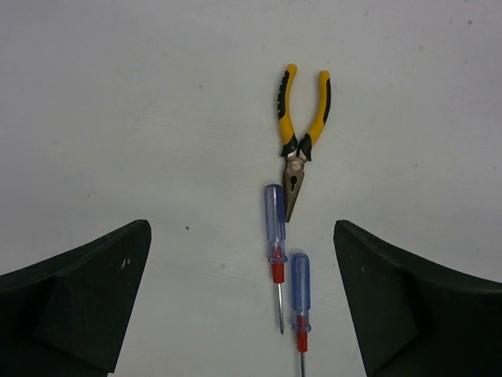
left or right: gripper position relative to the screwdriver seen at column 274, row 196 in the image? Left
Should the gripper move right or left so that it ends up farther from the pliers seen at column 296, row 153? Left
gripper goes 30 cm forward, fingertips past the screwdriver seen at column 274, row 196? Yes
